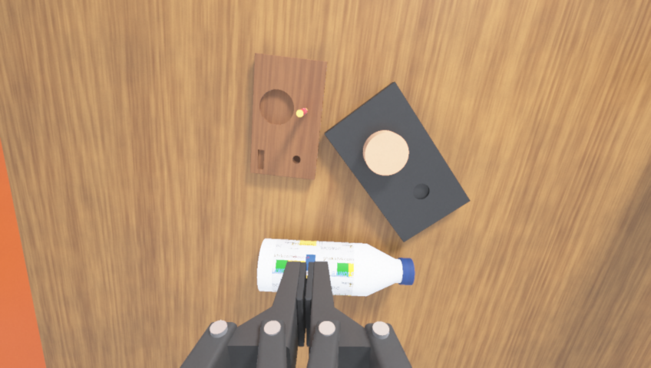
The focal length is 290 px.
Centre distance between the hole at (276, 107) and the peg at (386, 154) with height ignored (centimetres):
12.1
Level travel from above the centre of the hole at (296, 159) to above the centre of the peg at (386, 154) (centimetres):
9.4
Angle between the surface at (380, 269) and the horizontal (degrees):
42
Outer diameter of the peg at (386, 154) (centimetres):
4.4
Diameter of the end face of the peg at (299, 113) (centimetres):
0.6
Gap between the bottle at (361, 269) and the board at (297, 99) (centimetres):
7.1
